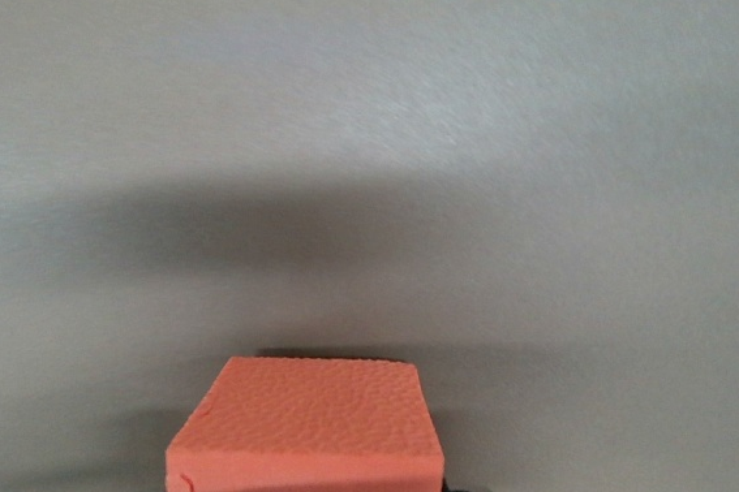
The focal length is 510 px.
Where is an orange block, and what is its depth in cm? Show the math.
Pixel: (304, 467)
Endpoints: (167, 471), (442, 471)
Size in pixels = 442 - 167 = 275 px
True size ≈ 5.7 cm
Depth = focal length × true size / size in pixels = 510 × 5.7 / 275 = 10.6 cm
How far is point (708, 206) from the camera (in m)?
0.149
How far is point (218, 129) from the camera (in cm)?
14.7
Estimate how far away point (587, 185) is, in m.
0.149
